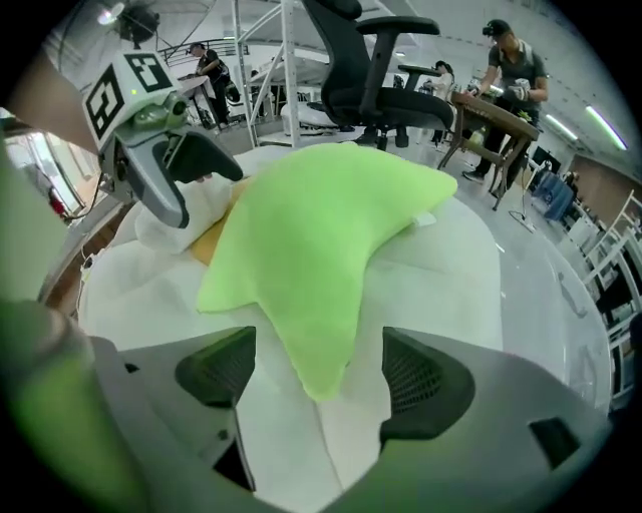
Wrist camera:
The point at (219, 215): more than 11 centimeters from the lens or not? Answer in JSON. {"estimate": true}
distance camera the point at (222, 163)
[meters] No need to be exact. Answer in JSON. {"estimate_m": 0.17}
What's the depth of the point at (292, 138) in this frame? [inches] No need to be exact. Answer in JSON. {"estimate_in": 30}
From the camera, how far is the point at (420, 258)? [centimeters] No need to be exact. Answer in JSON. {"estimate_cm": 17}
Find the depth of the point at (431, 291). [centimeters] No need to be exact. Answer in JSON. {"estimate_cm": 14}
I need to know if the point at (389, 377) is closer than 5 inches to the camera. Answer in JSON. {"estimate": true}
